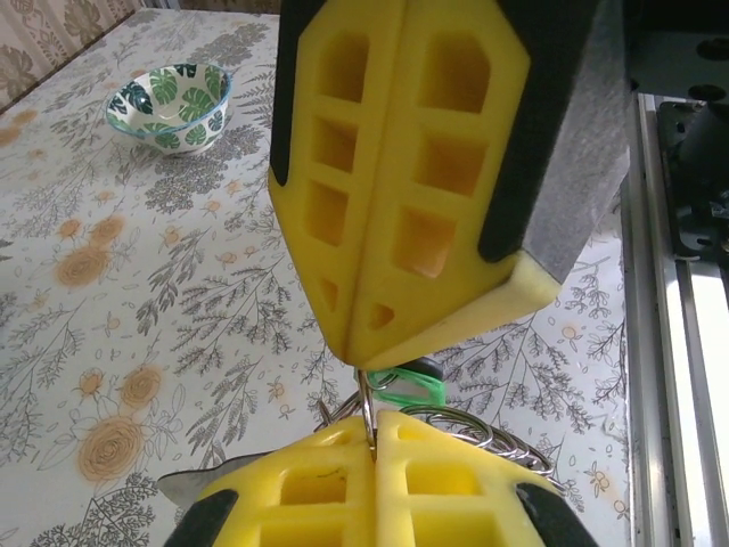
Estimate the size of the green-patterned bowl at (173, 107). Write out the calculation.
Actual size ≈ 11.7 cm
Edges: (106, 109), (226, 109)
Apparent size = 226 − 106 = 120 px
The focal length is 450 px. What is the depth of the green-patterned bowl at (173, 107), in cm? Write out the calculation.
Depth = focal length × actual size ÷ apparent size = 450 × 11.7 ÷ 120 = 43.9 cm
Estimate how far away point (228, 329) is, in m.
0.329
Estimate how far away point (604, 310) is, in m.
0.314
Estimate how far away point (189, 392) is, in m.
0.301
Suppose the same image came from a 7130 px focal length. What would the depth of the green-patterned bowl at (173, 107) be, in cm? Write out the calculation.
Depth = focal length × actual size ÷ apparent size = 7130 × 11.7 ÷ 120 = 695.2 cm
